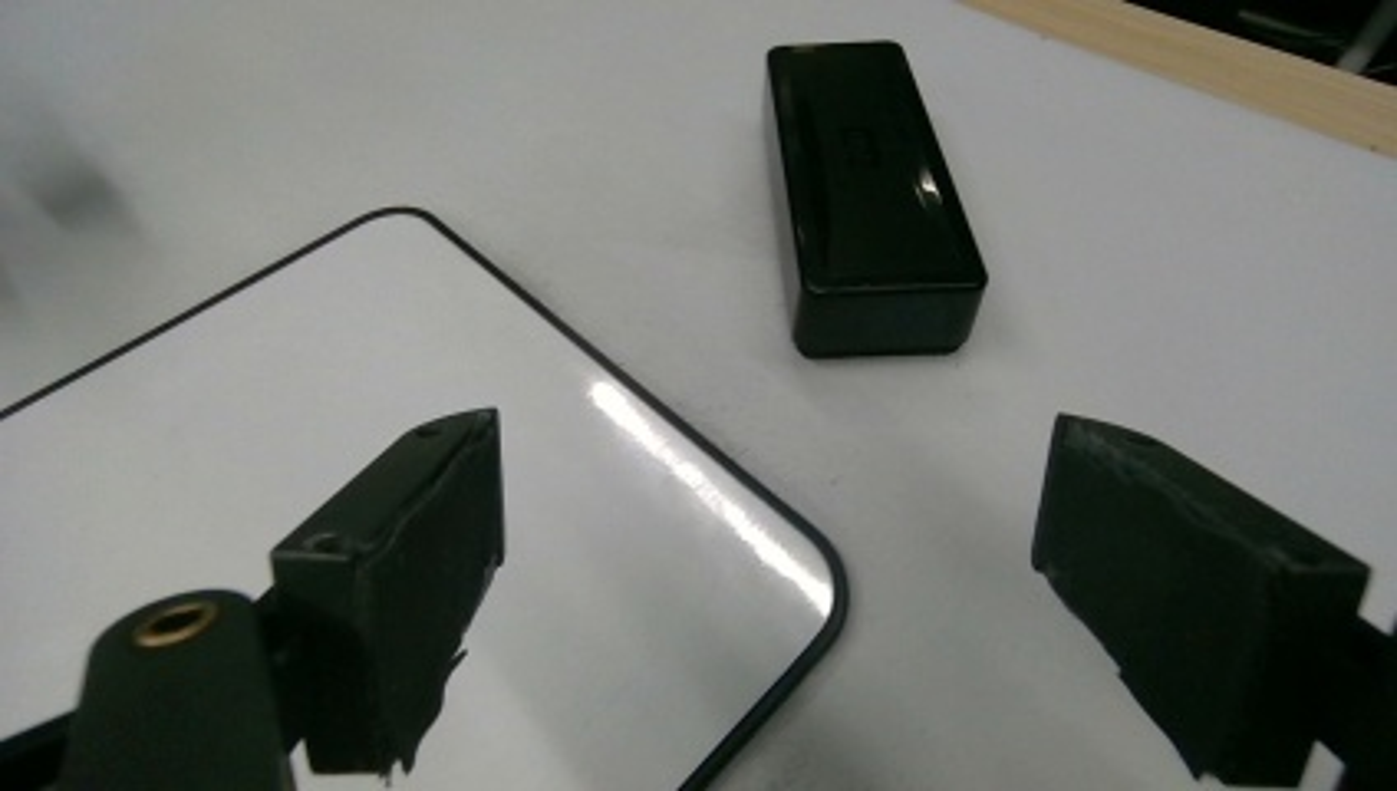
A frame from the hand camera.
For this image, determine the depth of the box. (Unit: millimeters) 206 mm
Does the box stretch wider than 30 mm? Yes
